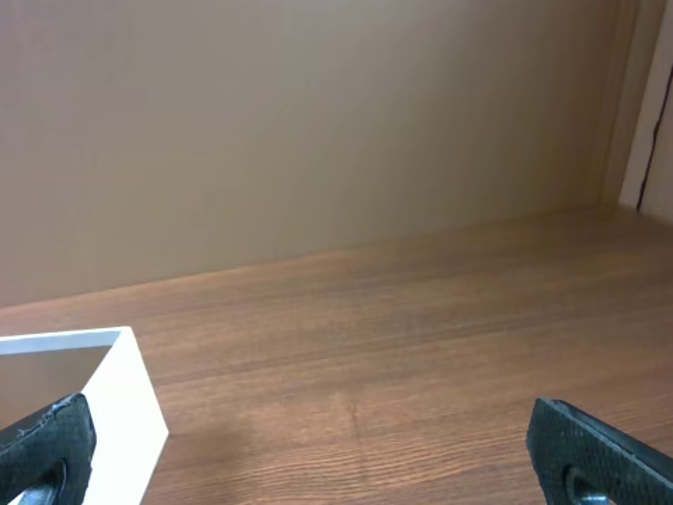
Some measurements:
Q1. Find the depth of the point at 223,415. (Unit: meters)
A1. 0.368 meters.

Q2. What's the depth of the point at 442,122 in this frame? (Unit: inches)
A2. Roughly 23.6 inches.

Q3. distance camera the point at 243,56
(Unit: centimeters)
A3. It's 51.8 centimeters away.

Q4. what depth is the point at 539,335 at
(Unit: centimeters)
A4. It's about 42.4 centimeters away.

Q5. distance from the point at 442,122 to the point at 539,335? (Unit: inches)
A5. Roughly 12.1 inches.

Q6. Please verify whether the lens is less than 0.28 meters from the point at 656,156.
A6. no

